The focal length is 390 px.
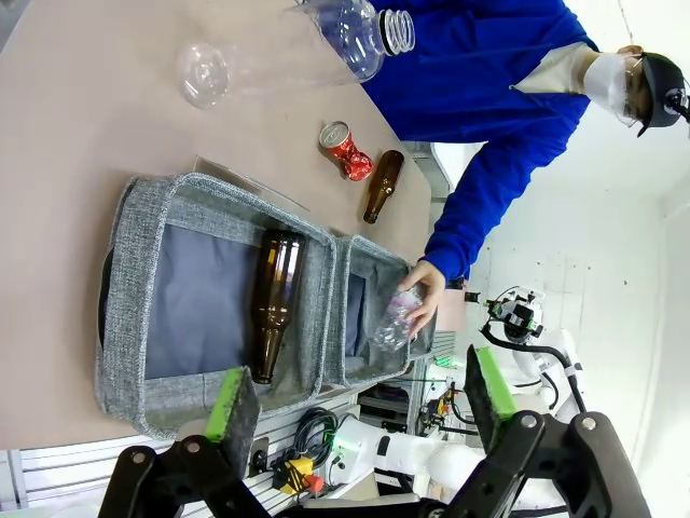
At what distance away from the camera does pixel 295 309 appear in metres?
0.522

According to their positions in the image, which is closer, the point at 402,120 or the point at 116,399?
the point at 116,399

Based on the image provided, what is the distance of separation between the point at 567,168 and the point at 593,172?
0.223m

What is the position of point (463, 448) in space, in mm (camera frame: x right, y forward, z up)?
(293, 870, -456)

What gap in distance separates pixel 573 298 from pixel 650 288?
0.735 metres

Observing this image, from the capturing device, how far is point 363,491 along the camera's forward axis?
113.9 cm

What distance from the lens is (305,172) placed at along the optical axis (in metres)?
0.580

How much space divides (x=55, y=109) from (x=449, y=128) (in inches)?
31.20

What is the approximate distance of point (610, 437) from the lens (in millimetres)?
79

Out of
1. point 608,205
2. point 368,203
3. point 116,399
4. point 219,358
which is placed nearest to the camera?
point 116,399

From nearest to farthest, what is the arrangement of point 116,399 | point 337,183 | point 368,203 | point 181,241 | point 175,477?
point 175,477
point 116,399
point 181,241
point 337,183
point 368,203

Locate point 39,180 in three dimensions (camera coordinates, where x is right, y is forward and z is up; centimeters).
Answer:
(-23.7, 23.2, 6.5)

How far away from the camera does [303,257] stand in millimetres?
517

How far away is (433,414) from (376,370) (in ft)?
5.607

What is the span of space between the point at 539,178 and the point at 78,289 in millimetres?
3482

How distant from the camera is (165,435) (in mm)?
283

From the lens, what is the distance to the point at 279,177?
1.719 feet

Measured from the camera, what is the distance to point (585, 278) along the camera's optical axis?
2.946 m

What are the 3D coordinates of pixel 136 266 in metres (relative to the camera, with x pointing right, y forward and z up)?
(-0.158, 0.267, -0.001)

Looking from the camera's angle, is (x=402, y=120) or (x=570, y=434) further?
(x=402, y=120)

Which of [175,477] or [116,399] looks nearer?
[175,477]

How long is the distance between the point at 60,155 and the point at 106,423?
242mm

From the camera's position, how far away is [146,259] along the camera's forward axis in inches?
10.41
